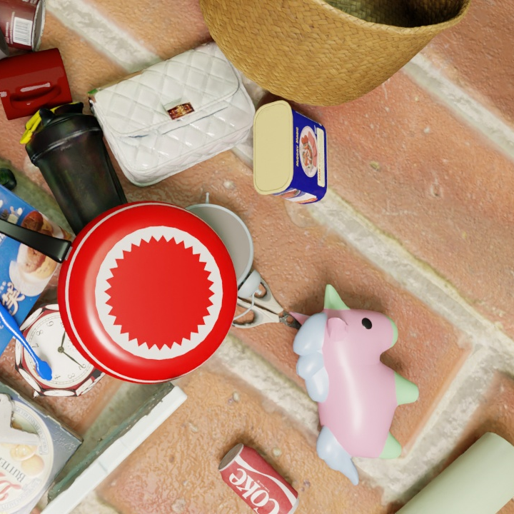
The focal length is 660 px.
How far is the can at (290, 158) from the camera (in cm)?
84.3
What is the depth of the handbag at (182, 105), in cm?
84.1
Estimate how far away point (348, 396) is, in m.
0.75
